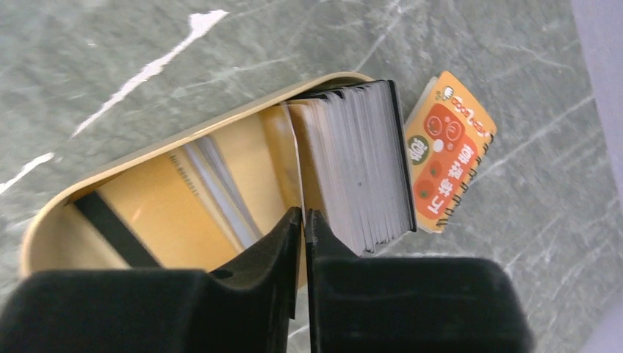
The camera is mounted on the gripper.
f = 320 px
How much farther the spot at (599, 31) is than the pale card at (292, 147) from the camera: 14.8 cm.
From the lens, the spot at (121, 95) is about 16.1 cm away.
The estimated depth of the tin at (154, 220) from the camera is 16.9 cm.
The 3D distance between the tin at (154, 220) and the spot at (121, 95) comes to 6.7 cm.
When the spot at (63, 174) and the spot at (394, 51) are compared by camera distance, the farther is the spot at (394, 51).
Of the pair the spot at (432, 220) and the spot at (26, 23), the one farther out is the spot at (432, 220).
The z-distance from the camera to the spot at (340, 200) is 15.9 cm.
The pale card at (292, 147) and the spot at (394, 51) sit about 11.9 cm from each other.
